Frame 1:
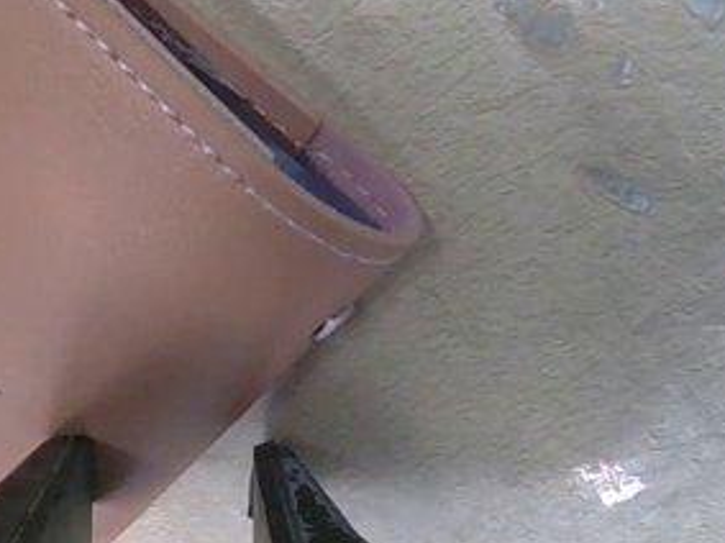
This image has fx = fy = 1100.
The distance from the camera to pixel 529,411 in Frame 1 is 0.140 metres.
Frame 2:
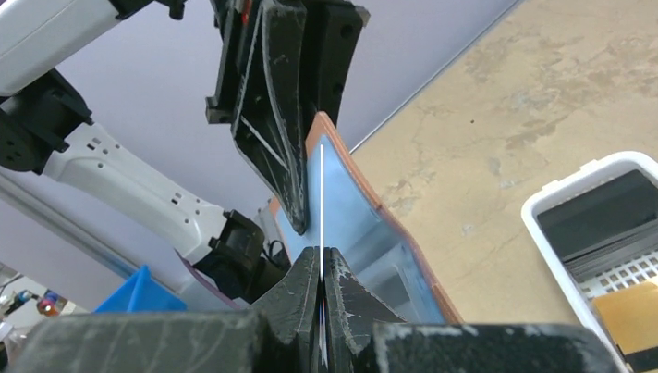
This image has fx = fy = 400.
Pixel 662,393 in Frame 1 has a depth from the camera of 0.135 metres.
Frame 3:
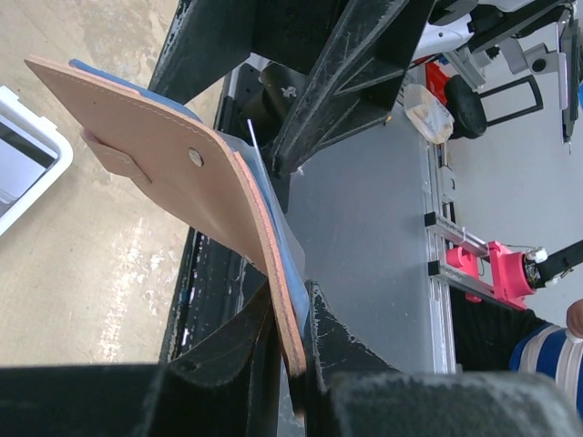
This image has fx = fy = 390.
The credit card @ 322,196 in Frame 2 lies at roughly 0.209 metres from the camera.
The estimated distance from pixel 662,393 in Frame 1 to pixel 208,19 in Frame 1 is 0.069 metres.
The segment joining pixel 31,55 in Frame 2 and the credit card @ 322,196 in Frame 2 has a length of 0.300 metres.
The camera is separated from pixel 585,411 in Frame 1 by 0.138 metres.
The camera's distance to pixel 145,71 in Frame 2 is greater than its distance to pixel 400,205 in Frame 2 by 0.124 metres.
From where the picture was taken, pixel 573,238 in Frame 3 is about 2.064 metres away.
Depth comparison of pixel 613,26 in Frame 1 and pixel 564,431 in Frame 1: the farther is pixel 564,431 in Frame 1.
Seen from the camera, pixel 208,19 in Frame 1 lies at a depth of 0.127 metres.
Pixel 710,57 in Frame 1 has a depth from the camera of 0.118 metres.
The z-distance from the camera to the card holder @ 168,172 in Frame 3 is 0.142 metres.
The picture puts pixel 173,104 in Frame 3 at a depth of 0.121 metres.
